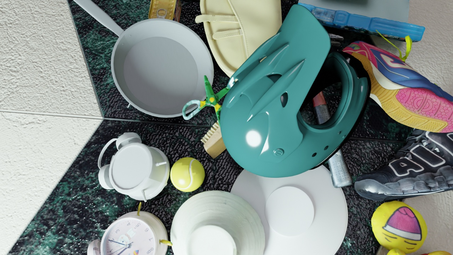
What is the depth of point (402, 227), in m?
0.572
